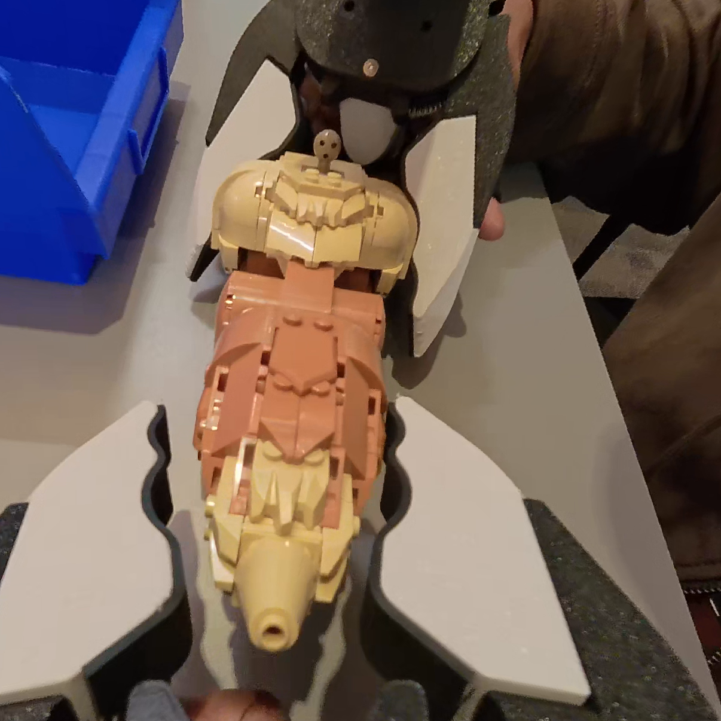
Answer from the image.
Compute the depth of the long orange segment at column 297, row 392 in camera coordinates.
a: 50 millimeters b: 11 millimeters c: 24 millimeters d: 106 millimeters
-> d
Distance of the spot at pixel column 576, row 582 from the lens?
a: 311 millimeters b: 194 millimeters c: 76 millimeters d: 122 millimeters
-> c
Of the spot at pixel column 480, row 571 and the spot at pixel column 705, row 120, which one is farther from the camera?
a: the spot at pixel column 480, row 571 b: the spot at pixel column 705, row 120
-> b
Quick one: depth of the spot at pixel column 451, row 291?
a: 134 millimeters b: 219 millimeters
-> b
please estimate depth for the spot at pixel column 354, row 590
a: 175 millimeters b: 81 millimeters
-> a
Judging from the image, how far is the long orange segment at column 297, row 392 from the spot at pixel column 705, row 120?
a: 364 millimeters b: 177 millimeters c: 86 millimeters d: 42 millimeters
-> a
Tell me the distance from the viewpoint to the spot at pixel column 67, row 401.
a: 190 millimeters b: 305 millimeters c: 492 millimeters
-> a
What's the depth of the spot at pixel column 0, row 482 in this frame?
a: 516 millimeters b: 162 millimeters c: 289 millimeters
-> b
